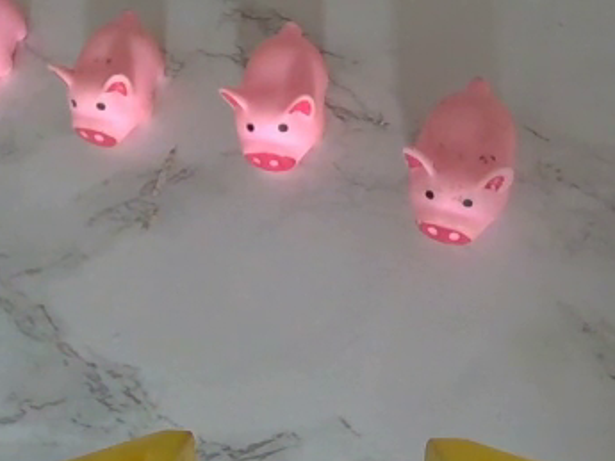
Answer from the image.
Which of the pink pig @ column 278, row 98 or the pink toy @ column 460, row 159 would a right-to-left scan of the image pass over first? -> The pink toy.
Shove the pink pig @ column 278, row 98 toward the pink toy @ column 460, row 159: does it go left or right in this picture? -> Right.
